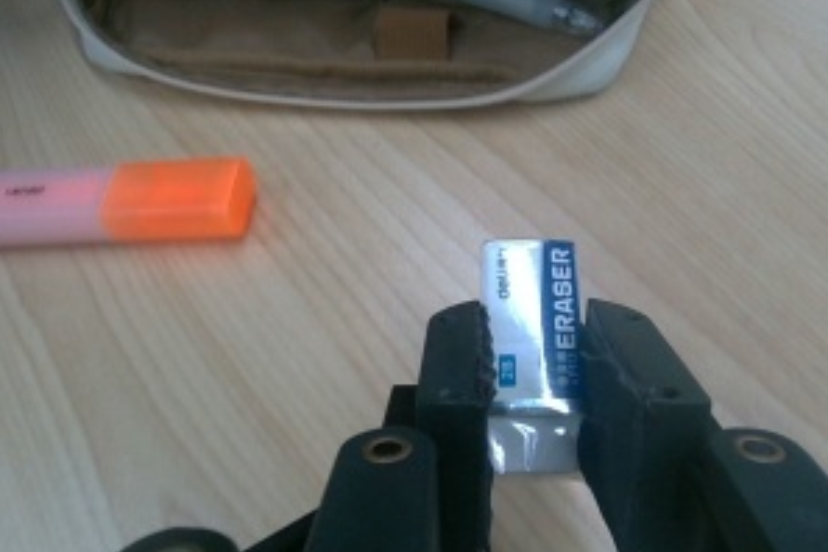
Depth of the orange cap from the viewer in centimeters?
Maybe 17.4cm.

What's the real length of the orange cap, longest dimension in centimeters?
About 4.2cm, I think.

